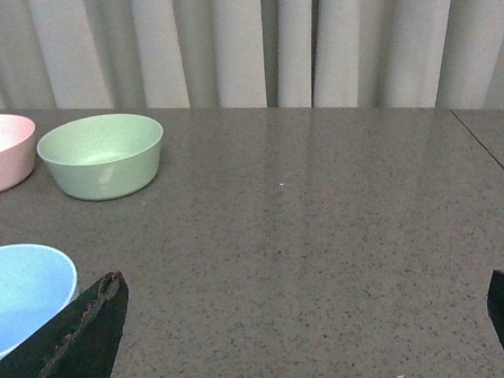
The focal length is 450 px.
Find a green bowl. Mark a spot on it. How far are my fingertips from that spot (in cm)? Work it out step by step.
Where the fingertips would meet: at (294, 281), depth ≈ 10.0 cm
Green bowl: at (76, 155), depth ≈ 47.8 cm
Ahead = object depth - fingertip depth = 47.8 - 10.0 = 37.8 cm
Right of the fingertips ≈ -20.4 cm
Down from the fingertips ≈ -4.9 cm
Straight-line distance = √(ahead² + right² + down²) = √(37.8² + (-20.4)² + (-4.9)²) = 43.2 cm
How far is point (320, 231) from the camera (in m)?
0.378
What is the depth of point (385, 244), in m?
0.362
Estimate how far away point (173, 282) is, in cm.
32.8
